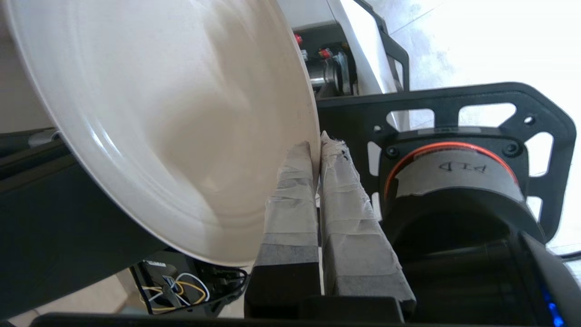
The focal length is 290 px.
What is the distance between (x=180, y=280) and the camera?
1.325 feet

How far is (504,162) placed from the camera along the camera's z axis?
8.10 inches

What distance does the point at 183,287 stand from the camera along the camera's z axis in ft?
1.335

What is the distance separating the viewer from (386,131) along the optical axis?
24.0cm

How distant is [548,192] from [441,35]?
2.745ft

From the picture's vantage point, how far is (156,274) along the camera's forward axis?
0.424 m

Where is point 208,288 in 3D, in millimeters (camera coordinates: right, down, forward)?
(-113, 169, 398)

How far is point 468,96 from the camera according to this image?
8.23 inches

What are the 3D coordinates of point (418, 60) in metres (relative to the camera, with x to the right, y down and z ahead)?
(0.416, -0.338, 0.951)

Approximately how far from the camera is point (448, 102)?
21.5 centimetres

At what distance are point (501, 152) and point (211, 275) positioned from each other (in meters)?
0.362

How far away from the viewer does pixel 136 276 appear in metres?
0.422

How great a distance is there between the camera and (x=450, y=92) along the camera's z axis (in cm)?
21.4

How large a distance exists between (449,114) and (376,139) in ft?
0.185

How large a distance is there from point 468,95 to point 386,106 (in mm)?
57

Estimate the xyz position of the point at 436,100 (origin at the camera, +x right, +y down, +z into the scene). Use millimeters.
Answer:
(108, -48, 217)
